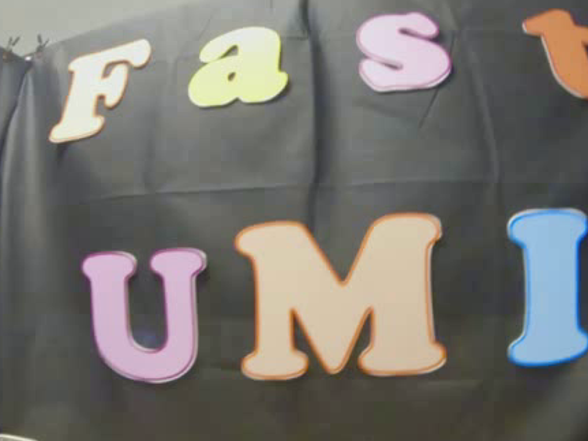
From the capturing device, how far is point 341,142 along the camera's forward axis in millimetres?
858

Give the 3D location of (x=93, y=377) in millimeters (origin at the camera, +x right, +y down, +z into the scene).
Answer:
(-441, 388, 856)

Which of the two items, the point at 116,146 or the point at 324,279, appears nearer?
the point at 324,279

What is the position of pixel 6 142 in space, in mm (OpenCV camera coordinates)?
(-771, -272, 1027)

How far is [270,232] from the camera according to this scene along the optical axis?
0.835 m

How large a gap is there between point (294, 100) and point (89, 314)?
0.689 m

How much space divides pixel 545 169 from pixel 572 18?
0.501m

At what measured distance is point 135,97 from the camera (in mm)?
997

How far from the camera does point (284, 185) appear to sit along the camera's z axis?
2.809 ft

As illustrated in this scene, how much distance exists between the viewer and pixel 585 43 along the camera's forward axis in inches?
31.34

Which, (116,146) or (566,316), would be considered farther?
(116,146)

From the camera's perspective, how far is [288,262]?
0.817 m

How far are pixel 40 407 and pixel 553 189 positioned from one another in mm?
1256

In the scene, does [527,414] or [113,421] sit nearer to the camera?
[527,414]

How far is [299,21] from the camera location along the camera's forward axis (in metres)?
0.957

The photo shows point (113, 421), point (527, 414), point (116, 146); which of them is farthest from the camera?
point (116, 146)

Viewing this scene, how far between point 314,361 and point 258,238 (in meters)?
0.282

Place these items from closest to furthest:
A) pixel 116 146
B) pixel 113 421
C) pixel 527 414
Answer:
pixel 527 414, pixel 113 421, pixel 116 146

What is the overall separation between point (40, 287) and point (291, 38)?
0.879 m

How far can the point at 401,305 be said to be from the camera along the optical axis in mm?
763

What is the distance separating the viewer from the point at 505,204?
0.767m

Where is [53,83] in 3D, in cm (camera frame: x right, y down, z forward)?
(-65.8, -46.7, 108.3)

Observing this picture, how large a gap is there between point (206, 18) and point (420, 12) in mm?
519
